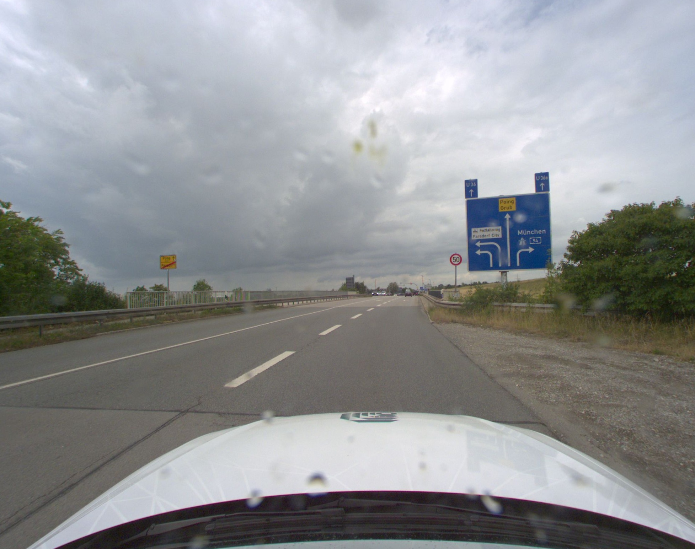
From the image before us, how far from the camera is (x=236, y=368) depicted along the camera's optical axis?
21.4 ft

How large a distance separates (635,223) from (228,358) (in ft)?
30.8

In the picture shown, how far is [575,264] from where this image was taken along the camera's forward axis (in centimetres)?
955

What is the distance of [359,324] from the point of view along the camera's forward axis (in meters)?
13.8

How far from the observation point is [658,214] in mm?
7057

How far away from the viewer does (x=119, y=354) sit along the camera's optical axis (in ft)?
27.3

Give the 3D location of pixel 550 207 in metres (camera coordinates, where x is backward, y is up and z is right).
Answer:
(-15.15, 2.96, 9.19)

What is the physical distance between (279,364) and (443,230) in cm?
1221

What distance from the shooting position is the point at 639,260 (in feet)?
23.9

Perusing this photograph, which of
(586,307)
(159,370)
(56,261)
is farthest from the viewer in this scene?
(56,261)

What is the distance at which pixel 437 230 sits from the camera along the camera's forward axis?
1667 cm

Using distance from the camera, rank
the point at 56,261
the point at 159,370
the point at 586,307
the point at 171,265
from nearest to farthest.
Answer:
the point at 159,370 → the point at 586,307 → the point at 171,265 → the point at 56,261

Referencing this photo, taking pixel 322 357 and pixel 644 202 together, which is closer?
pixel 322 357

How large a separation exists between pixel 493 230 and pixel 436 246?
8.89ft

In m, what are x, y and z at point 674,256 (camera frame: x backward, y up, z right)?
(-6.98, 0.39, 6.95)

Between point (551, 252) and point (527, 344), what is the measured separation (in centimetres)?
924

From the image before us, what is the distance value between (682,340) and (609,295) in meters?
1.67

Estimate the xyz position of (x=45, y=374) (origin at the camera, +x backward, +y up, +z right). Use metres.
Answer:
(-6.43, -1.77, -5.39)

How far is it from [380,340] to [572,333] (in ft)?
16.1

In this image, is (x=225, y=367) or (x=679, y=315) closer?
(x=225, y=367)

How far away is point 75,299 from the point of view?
15447 mm

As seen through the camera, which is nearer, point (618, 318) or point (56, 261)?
point (618, 318)

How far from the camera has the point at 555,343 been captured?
7.77 m
